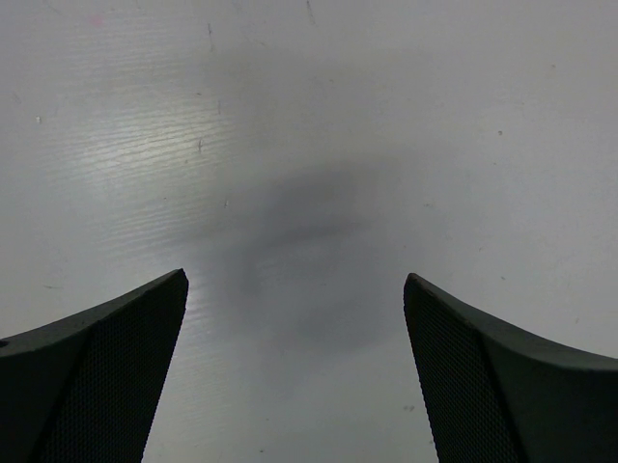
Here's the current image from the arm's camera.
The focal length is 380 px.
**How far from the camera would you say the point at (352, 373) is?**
Roughly 11.1 in

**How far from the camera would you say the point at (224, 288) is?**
Roughly 9.9 in

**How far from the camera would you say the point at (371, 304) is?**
Roughly 10.9 in

